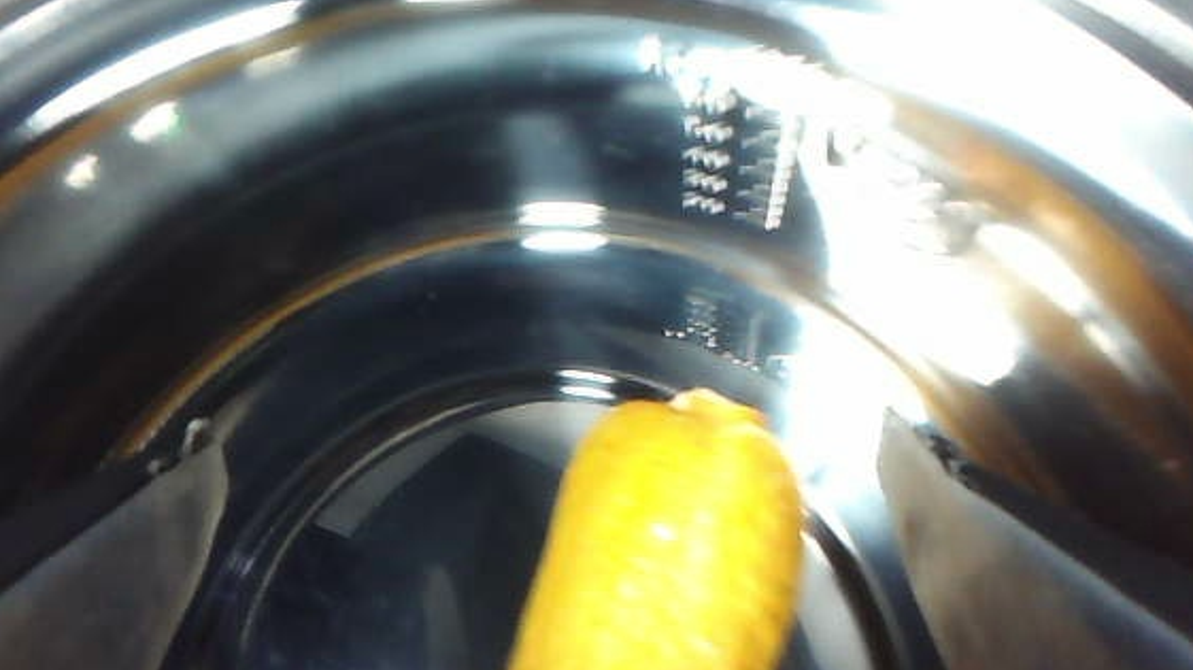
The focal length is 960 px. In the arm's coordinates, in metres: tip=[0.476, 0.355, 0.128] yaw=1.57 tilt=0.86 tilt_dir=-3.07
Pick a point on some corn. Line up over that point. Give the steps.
Corn: pixel (653, 575)
Spot straight below the gripper: (568, 489)
Error right in the picture ≈ 0.013 m
Error up in the picture ≈ -0.015 m
Picture right, in the arm's axes = (cos(yaw), sin(yaw)) = (cos(1.57), sin(1.57)) = (0.001, 1.000)
Picture up, in the arm's axes = (-sin(yaw), cos(yaw)) = (-1.000, 0.001)
Move = error right * picture right + error up * picture up = 0.013 * (0.001, 1.000) + (-0.015) * (-1.000, 0.001) = (0.015, 0.013) m
New position = tip + move = (0.476, 0.355) + (0.015, 0.013) = (0.491, 0.368) m
Distance to move = sqrt(0.015^2 + 0.013^2) = 0.01985 m
Lined up before moving (within 0.02 m)? 0.01985 < 0.02, so yes
